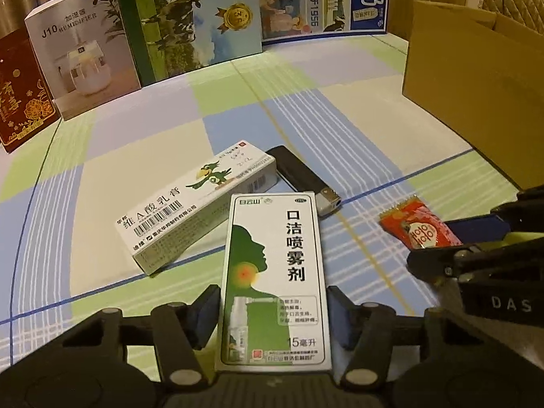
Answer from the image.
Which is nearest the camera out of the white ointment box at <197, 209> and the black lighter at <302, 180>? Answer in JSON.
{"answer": "white ointment box"}
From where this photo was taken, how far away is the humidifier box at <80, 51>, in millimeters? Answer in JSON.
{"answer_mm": 304}
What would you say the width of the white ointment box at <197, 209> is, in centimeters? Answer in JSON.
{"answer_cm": 4.5}
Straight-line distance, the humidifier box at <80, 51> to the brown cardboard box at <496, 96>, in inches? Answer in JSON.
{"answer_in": 19.6}
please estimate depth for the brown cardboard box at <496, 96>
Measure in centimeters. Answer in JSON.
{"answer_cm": 21.2}
